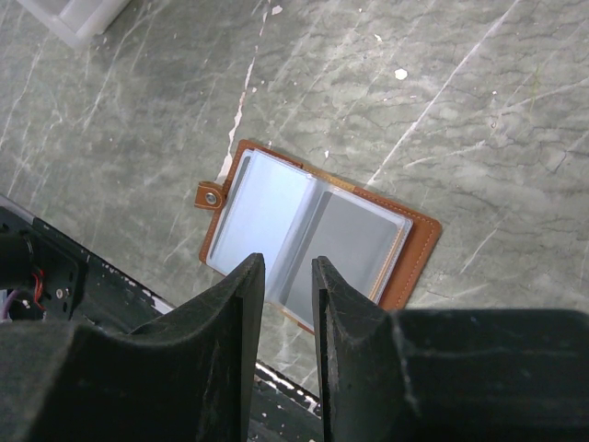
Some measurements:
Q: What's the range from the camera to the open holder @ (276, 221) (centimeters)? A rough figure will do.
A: 26 cm
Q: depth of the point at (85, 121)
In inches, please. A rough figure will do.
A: 15 in
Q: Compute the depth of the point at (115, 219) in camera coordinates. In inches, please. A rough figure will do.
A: 14 in
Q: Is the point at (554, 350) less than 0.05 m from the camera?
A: yep
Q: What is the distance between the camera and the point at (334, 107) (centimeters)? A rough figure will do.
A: 25 cm
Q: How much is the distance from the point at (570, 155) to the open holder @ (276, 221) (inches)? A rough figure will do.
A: 7 in
